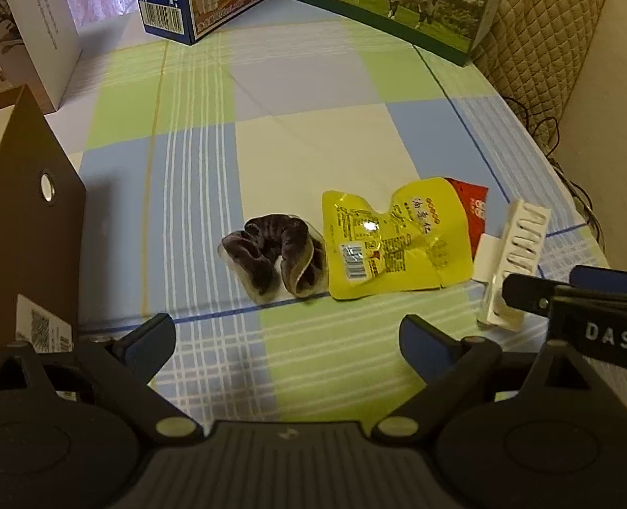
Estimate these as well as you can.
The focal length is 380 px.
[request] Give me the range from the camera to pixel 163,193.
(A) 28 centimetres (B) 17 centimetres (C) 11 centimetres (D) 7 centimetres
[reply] (A)
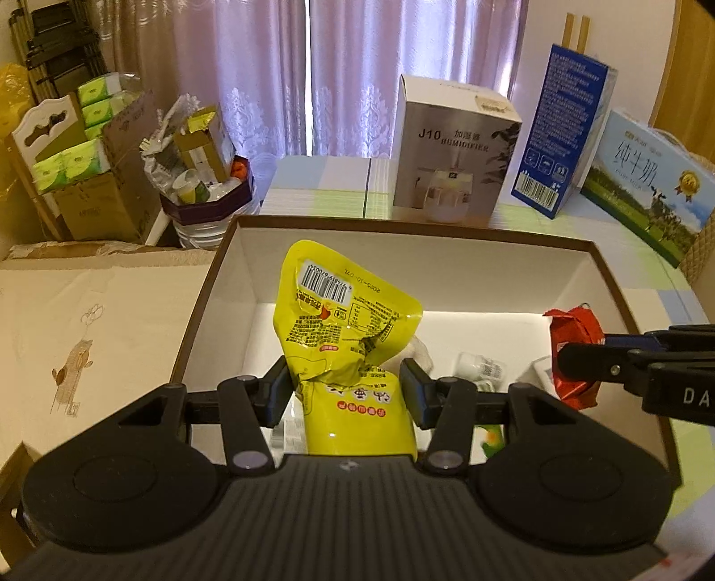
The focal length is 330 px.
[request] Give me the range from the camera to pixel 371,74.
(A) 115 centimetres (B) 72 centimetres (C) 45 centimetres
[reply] (A)
